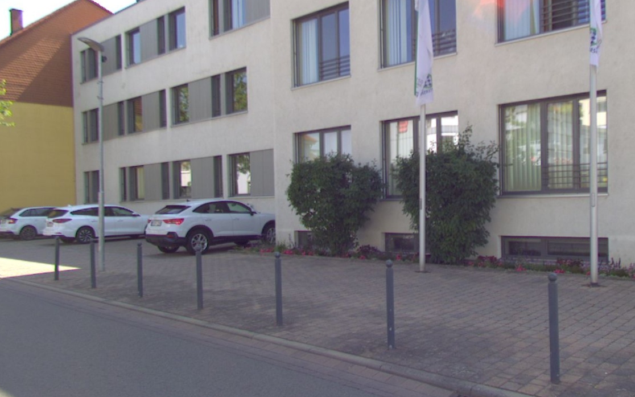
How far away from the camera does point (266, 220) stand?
18394 millimetres

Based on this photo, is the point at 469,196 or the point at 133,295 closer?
the point at 133,295

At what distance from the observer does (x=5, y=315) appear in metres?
8.76

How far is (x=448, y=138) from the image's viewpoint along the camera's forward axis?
13.5 meters

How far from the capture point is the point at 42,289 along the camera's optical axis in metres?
11.6

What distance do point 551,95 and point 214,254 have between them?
10562mm

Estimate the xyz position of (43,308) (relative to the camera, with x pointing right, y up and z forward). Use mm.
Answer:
(-4234, -1680, 9430)

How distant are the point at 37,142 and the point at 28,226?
8.17 metres

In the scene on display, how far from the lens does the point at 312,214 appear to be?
1432cm

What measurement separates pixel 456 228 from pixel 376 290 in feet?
8.55

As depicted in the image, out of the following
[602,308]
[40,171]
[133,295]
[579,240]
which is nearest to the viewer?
[602,308]

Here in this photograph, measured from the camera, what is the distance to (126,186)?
29.9 meters

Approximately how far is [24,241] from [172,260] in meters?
13.5

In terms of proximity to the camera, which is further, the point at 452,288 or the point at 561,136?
the point at 561,136

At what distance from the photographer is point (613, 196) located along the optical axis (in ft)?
33.5

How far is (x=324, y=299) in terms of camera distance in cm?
879

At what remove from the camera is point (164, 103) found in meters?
27.7

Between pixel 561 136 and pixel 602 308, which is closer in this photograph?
pixel 602 308

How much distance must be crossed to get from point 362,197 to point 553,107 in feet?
15.2

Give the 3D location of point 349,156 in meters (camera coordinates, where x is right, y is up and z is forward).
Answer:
(0.94, 1.15, 15.91)

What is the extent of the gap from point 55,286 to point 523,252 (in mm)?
9885

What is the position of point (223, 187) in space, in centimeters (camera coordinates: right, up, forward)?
(-373, 44, 2386)

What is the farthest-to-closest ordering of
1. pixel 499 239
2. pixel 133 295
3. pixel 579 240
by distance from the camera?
pixel 499 239, pixel 579 240, pixel 133 295
